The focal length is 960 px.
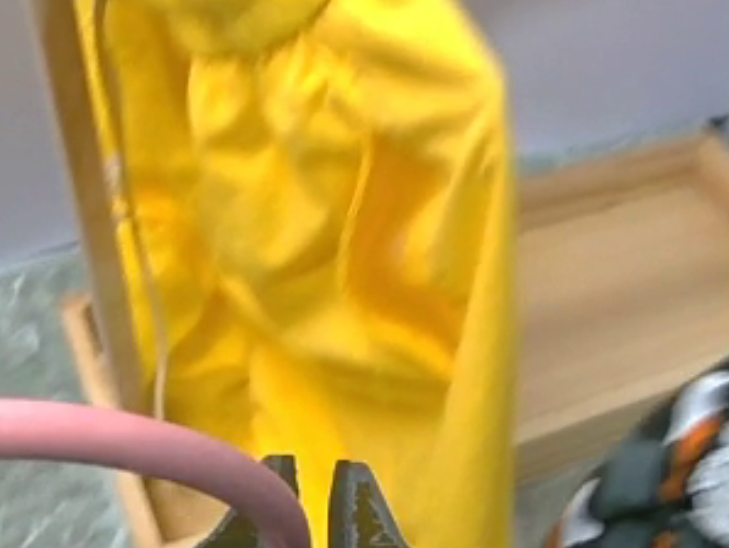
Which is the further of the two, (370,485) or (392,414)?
(392,414)

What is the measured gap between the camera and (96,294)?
501 millimetres

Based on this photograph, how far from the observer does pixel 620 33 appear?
2.877 feet

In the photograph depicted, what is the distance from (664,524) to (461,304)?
14.6 cm

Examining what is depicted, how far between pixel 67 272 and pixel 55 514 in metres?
0.23

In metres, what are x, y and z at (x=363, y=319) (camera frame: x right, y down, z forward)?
(0.000, 0.017, 0.356)

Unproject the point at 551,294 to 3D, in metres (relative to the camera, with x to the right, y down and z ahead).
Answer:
(0.147, 0.017, 0.756)

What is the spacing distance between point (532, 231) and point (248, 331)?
12.84 inches

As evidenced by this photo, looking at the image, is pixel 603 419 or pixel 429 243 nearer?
pixel 429 243

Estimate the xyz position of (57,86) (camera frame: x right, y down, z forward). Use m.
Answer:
(-0.131, -0.079, 0.419)

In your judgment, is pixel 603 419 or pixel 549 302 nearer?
pixel 603 419

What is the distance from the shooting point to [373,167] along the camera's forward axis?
32.6 cm

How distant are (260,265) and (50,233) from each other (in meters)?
0.43

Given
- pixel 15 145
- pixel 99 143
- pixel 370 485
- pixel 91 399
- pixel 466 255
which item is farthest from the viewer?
pixel 15 145

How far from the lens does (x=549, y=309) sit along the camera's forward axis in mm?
744

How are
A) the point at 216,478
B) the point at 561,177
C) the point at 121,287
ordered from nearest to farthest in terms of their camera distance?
the point at 216,478
the point at 121,287
the point at 561,177

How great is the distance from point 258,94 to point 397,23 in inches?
3.45

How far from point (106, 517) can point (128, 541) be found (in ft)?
0.08

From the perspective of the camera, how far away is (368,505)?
0.385 feet

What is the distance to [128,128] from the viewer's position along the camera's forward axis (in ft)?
1.73

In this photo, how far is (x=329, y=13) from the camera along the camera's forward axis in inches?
12.00

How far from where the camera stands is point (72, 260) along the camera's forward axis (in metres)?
0.78

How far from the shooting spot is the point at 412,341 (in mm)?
364
